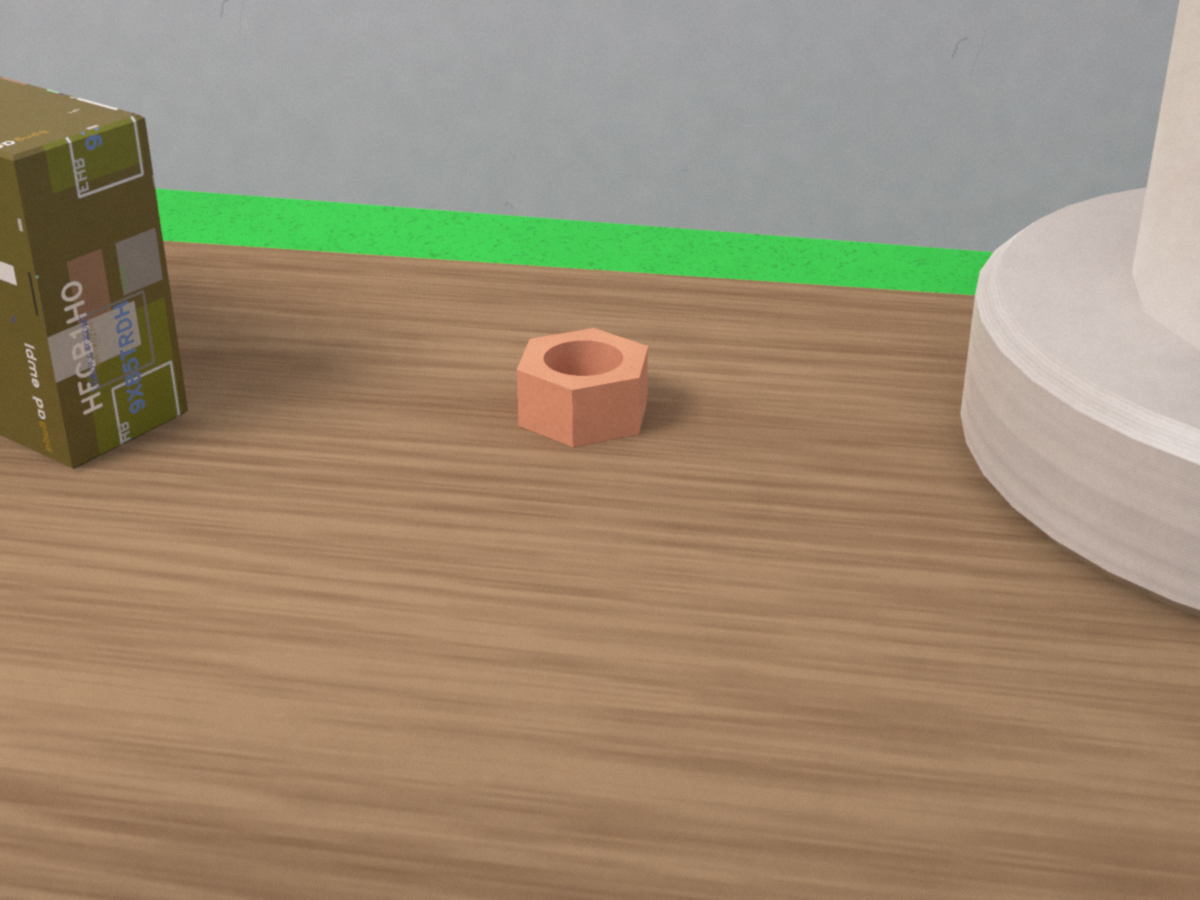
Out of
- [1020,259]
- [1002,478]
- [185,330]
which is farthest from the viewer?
[185,330]

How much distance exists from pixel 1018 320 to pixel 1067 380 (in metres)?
0.022

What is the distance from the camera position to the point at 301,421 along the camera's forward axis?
34.2cm

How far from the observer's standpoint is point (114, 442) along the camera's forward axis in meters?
0.330

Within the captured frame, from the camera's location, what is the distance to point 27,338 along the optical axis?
313 mm

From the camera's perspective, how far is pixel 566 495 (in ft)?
1.034

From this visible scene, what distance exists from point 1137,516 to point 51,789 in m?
0.183

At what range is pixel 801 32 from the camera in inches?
27.95

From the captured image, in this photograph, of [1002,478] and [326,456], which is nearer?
[1002,478]

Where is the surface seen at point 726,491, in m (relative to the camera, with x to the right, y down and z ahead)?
(0.025, 0.008, 0.316)

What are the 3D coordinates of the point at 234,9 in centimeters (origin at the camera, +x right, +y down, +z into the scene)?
(-17.3, -20.9, 76.0)

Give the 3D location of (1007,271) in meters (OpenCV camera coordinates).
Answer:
(0.082, -0.036, 0.323)

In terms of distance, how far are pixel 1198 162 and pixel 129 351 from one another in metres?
0.209

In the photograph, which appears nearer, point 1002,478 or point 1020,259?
point 1002,478

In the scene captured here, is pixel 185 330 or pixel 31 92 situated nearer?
pixel 31 92

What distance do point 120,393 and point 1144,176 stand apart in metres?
0.522

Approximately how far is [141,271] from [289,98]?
1.563ft

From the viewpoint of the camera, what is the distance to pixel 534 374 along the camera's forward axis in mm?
331

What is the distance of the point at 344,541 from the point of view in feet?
0.987

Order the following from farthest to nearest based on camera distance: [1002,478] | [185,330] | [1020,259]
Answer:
[185,330]
[1020,259]
[1002,478]

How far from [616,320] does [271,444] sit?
0.094m

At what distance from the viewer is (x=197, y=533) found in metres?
0.303

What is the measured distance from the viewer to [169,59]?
0.779 m
